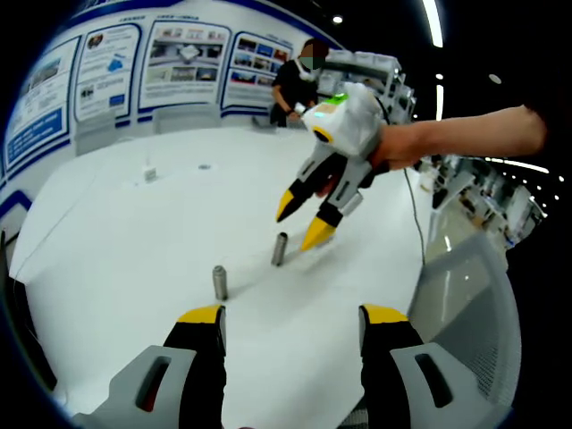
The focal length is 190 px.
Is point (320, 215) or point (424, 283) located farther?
point (424, 283)

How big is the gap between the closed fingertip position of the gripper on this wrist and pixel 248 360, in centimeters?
11.2

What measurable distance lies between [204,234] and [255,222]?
9.9cm

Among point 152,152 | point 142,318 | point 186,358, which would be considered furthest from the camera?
point 152,152

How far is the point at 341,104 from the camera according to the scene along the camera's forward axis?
0.530 ft

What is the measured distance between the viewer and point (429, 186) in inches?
35.43

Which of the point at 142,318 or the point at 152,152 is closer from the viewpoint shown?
the point at 142,318

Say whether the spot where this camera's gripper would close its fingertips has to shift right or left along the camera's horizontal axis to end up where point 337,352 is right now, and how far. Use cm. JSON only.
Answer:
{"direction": "right", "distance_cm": 5.5}

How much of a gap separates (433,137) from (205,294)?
367 mm

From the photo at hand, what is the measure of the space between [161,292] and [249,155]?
0.577m

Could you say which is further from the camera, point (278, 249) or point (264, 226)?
point (264, 226)

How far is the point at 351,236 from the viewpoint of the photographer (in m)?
0.381

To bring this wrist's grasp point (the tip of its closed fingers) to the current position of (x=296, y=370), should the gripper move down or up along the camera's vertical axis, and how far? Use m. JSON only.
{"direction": "down", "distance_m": 0.106}

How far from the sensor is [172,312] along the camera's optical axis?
177mm

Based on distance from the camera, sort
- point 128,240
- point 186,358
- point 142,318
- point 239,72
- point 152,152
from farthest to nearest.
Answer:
point 239,72
point 152,152
point 128,240
point 142,318
point 186,358

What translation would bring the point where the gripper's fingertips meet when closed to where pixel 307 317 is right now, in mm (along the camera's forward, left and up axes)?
(102, -21, -67)

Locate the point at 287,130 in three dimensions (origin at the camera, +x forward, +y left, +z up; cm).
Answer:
(131.7, 1.2, 66.7)

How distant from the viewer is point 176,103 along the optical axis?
1.507 meters

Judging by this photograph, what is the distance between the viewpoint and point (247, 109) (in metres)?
2.217

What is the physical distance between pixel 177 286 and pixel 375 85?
4.204m

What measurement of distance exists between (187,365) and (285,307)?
0.645ft

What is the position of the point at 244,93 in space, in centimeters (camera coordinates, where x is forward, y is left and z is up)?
(202.8, 57.8, 162.9)

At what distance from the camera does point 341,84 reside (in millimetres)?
2183

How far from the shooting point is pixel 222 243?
0.290m

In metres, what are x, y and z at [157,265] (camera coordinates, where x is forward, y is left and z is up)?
(0.221, 0.190, -0.068)

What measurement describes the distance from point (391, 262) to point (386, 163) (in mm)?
209

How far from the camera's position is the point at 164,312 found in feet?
0.565
